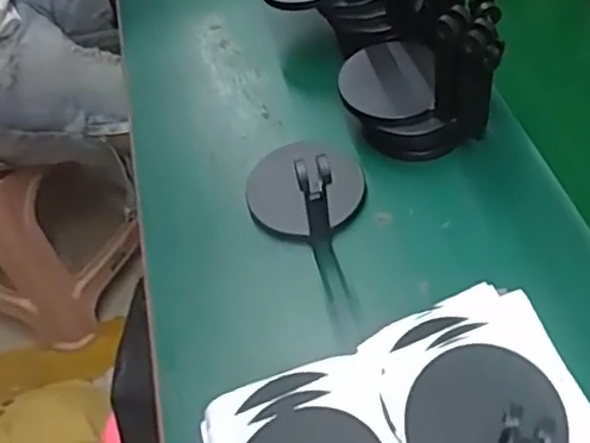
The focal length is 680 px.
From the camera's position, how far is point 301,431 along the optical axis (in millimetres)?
441

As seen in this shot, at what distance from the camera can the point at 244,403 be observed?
452 mm

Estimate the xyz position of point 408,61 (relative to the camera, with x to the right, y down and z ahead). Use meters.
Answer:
(0.108, -0.153, 0.621)

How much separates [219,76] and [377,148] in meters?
0.19

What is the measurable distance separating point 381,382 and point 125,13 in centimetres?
59.6

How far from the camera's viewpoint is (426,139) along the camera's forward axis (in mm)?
575

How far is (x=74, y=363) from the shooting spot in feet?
4.61

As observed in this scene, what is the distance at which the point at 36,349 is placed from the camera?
1390 mm

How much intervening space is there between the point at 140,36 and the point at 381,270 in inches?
18.39

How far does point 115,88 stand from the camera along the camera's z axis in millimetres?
990

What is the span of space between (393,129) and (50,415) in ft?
2.91

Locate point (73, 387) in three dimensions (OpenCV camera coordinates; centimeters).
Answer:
(-36.2, 26.5, 126.0)

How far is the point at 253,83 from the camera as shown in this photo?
0.67m

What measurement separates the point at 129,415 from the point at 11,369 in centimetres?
74.8

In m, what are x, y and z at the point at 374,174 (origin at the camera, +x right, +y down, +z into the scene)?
(0.070, -0.043, 0.588)

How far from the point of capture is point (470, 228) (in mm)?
547

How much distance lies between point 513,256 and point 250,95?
0.963 ft

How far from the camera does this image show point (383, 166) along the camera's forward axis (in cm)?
59.6
